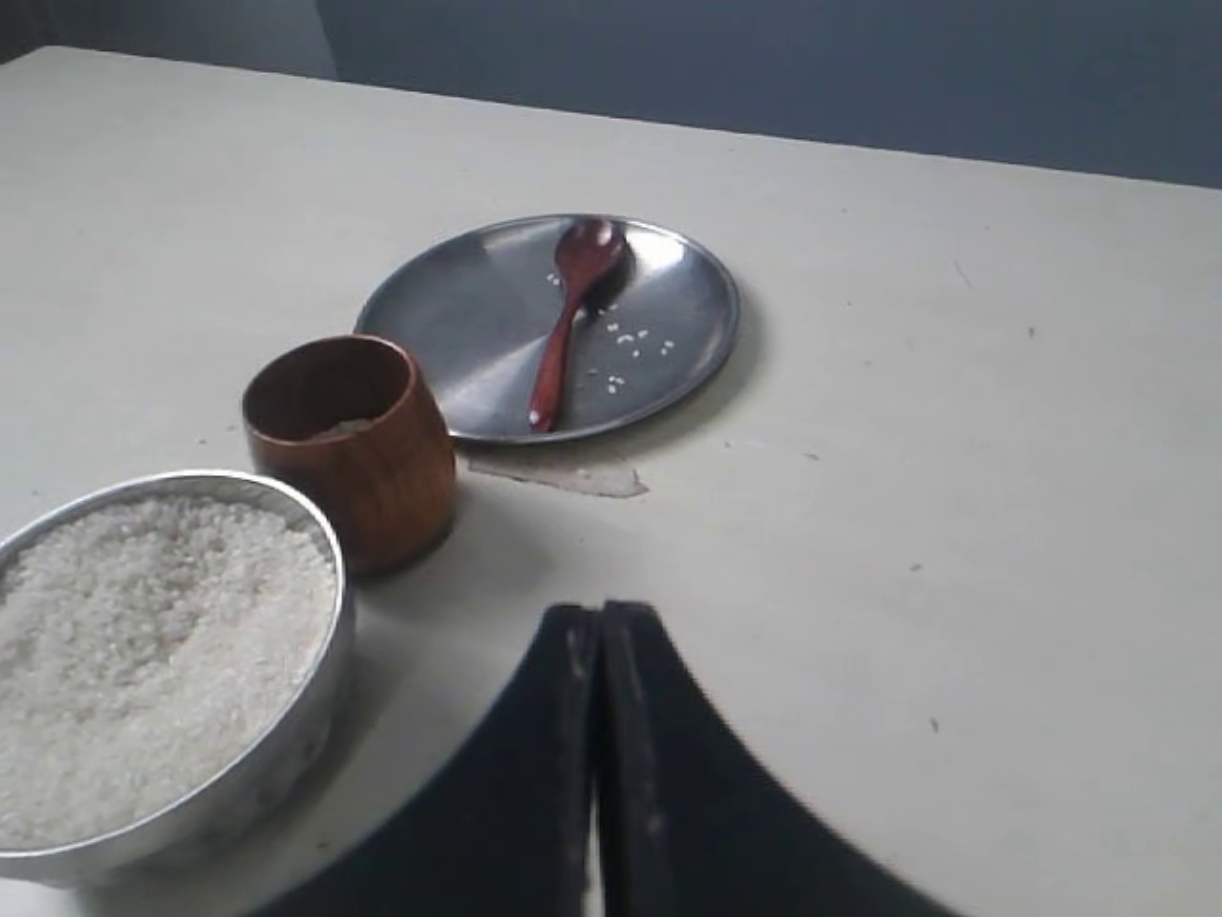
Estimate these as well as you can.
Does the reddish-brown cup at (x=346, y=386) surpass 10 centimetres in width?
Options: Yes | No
No
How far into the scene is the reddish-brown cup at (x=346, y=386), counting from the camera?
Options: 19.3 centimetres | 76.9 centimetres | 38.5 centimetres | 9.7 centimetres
38.5 centimetres
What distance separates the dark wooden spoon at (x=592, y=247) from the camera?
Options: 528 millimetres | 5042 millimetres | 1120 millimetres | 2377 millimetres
528 millimetres
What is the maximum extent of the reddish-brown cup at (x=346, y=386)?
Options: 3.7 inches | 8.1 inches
3.7 inches
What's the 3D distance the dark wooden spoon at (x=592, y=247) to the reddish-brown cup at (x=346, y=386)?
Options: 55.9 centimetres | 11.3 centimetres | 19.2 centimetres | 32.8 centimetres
19.2 centimetres
